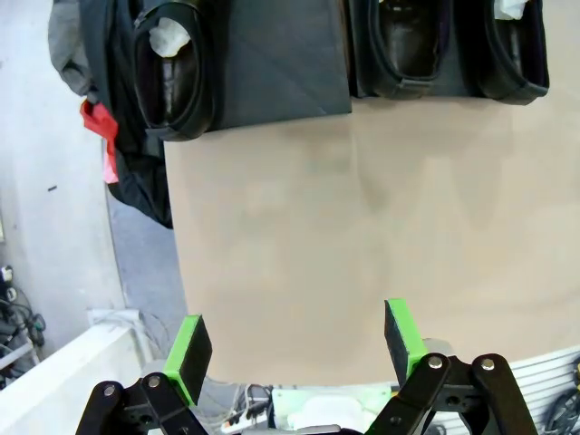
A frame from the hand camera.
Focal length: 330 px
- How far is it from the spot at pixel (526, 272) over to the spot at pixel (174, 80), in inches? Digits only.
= 20.1
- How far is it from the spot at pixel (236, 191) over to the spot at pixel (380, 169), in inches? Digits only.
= 7.2
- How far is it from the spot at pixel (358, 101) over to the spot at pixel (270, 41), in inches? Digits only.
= 5.3
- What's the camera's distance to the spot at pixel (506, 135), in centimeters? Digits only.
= 36.2
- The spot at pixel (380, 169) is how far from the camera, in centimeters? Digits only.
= 39.4
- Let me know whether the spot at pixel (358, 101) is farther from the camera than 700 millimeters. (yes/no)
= No
